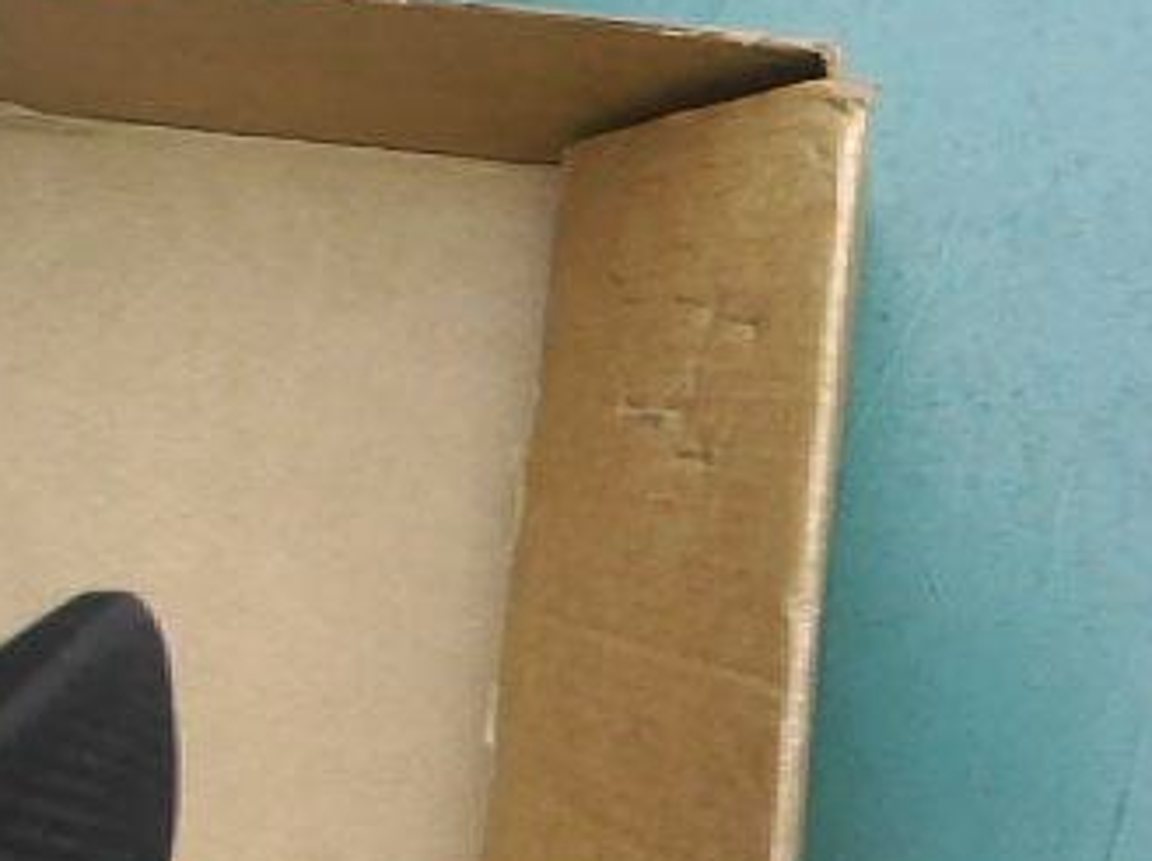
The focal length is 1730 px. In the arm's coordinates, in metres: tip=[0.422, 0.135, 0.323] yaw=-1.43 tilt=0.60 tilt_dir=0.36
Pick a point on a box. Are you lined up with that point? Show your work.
Box: pixel (159, 421)
Where the gripper would land, going straight down: (879, 685)
Offset right in the image ≈ -0.152 m
Offset up in the image ≈ 0.052 m
Image right, in the arm's axes = (cos(yaw), sin(yaw)) = (cos(-1.43), sin(-1.43)) = (0.140, -0.990)
Image up, in the arm's axes = (-sin(yaw), cos(yaw)) = (0.990, 0.140)
Move = offset right × image right + offset up × image up = -0.152 × (0.140, -0.990) + 0.052 × (0.990, 0.140) = (0.030, 0.158) m
Goal = tip + move = (0.422, 0.135) + (0.030, 0.158) = (0.452, 0.293) m
Length of the move = √(0.030² + 0.158²) = 0.161 m
Lined up (within 0.02 m)? 0.161 ≥ 0.02, so no
